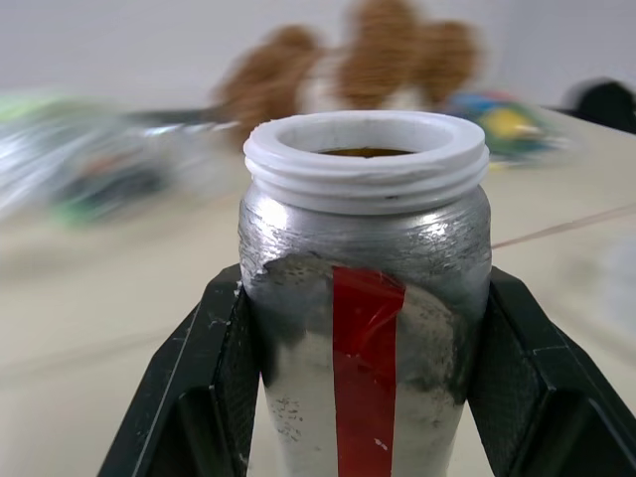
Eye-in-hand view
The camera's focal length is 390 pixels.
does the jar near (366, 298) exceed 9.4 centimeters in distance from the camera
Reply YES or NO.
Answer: NO
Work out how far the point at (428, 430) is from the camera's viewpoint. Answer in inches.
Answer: 3.0 inches
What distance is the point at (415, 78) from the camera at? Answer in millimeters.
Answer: 350 millimeters
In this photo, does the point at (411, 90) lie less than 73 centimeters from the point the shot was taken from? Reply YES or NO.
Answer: YES
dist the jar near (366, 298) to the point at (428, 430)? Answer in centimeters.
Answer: 3.4 centimeters
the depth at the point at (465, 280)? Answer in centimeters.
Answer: 6.5 centimeters
